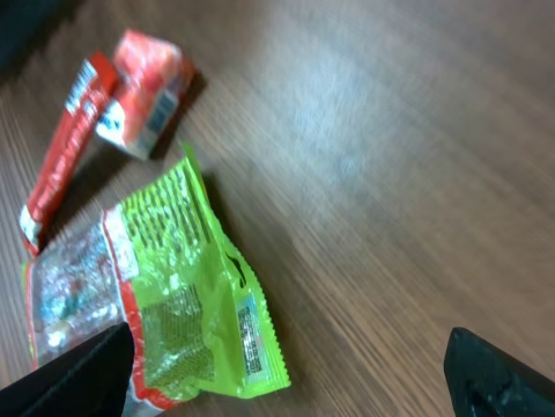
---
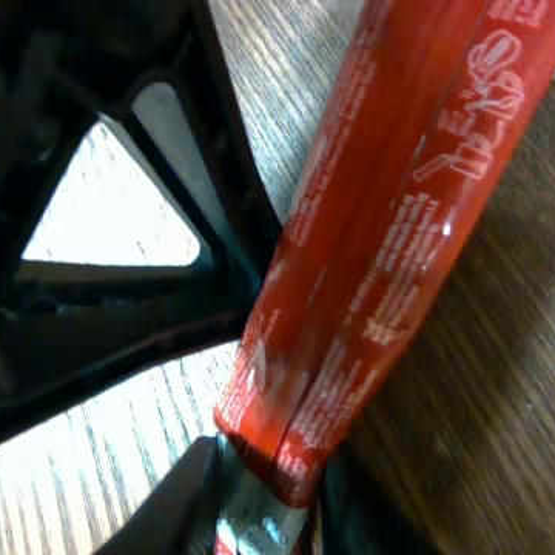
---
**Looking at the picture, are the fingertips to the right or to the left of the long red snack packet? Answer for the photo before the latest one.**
Right

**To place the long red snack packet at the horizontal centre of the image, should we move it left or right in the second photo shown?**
Left

